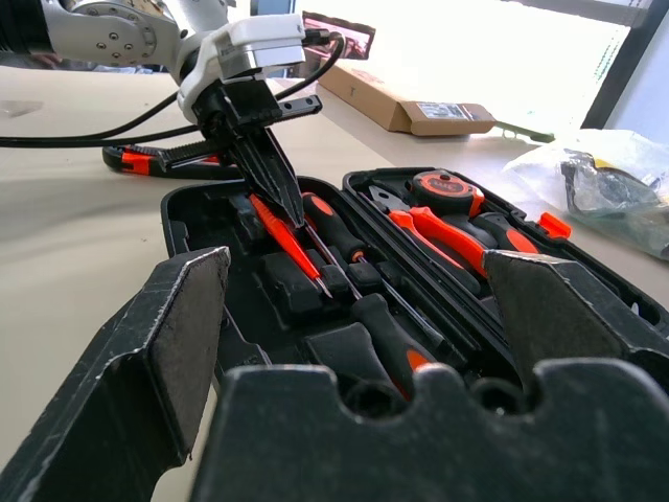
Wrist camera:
Input: How much is the distance from the surface at column 571, row 139 to the surface at column 336, row 197? Use a full sentence.
Output: The 3D distance between the surface at column 571, row 139 and the surface at column 336, row 197 comes to 32.2 cm.
Input: Who is nearer to the camera, the surface at column 29, row 20 or the surface at column 469, row 441? Use a full sentence.
Output: Of the surface at column 29, row 20 and the surface at column 469, row 441, nearest the camera position is the surface at column 469, row 441.
Input: Range to the surface at column 204, row 93? Use a full sentence.
Output: The depth at the surface at column 204, row 93 is 27.4 cm.
Input: What depth does the camera see the surface at column 336, row 197 at? Use a full sentence.
Output: Along the camera's viewing axis, the surface at column 336, row 197 is 34.3 cm out.
Input: Please report the distance between the lens and the surface at column 626, row 138. Use a full sentence.
Output: From where the picture was taken, the surface at column 626, row 138 is about 46.5 cm away.
Input: Tell me the distance between the camera and the surface at column 206, row 316. Use a full sentence.
Output: Measured from the camera, the surface at column 206, row 316 is 8.3 cm away.
